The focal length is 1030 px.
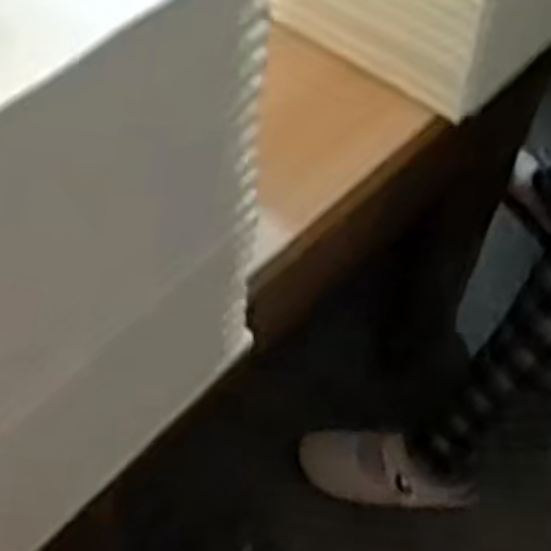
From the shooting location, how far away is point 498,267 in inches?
68.28

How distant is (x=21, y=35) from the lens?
32.1 cm

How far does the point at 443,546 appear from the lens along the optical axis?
1.37 metres

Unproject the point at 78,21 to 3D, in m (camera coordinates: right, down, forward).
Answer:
(-0.065, -0.084, 0.329)

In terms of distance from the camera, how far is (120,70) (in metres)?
0.35

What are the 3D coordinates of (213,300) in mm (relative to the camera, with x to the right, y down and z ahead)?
(-32, 12, 529)

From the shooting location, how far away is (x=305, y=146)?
74.2 cm

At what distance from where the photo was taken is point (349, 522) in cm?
136.4

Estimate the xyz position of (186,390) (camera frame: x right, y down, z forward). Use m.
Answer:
(-0.049, 0.060, 0.561)

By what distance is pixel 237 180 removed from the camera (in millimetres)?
472

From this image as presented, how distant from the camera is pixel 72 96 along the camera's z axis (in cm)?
33.2

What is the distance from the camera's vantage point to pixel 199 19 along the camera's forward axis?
1.229 ft

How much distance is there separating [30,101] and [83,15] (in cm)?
4.0
